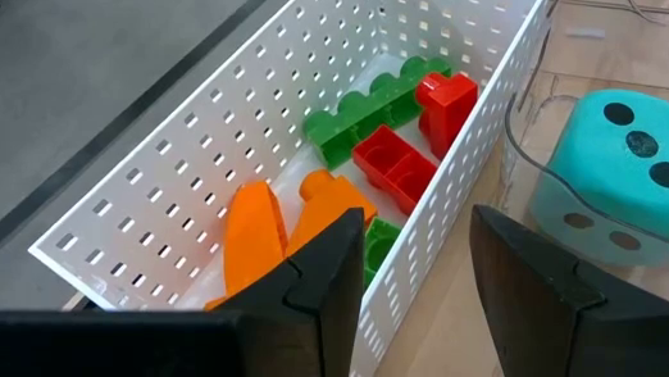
What about the white basket near (226, 172), within 9 centimetres of the jaw tips?
(A) No (B) Yes
Answer: (A)
